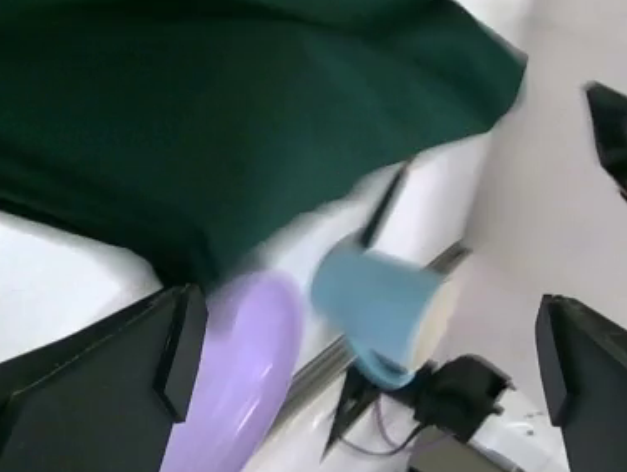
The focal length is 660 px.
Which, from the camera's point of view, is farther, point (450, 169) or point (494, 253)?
point (494, 253)

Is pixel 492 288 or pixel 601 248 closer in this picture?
pixel 601 248

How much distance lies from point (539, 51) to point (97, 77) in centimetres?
71.9

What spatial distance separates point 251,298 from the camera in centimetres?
45.6

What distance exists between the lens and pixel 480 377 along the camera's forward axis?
71.8 cm

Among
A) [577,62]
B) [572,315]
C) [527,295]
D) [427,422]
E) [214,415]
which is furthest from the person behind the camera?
[527,295]

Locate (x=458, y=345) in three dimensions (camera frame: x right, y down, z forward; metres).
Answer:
(0.239, 0.179, 1.057)

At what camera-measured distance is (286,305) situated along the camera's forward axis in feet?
1.587

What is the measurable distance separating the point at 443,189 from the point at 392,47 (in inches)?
13.30

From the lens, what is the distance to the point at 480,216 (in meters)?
0.967

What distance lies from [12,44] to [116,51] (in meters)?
0.044

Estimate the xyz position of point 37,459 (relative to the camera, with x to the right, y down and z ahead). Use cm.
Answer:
(-3.7, 3.0, 9.4)

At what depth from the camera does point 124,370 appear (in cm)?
12.0

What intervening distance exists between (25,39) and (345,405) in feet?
1.889

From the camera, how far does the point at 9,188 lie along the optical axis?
0.876 ft

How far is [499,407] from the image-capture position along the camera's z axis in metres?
0.689

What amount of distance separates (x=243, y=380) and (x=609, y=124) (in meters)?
0.361

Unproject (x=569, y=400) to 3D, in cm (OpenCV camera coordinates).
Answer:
(5.1, 3.3, 12.7)

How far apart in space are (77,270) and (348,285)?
255mm

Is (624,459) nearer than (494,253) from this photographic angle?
Yes

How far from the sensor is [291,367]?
1.708 ft

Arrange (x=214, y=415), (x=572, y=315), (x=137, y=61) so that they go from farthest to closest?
(x=214, y=415), (x=137, y=61), (x=572, y=315)

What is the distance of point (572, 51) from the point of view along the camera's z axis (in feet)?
2.718
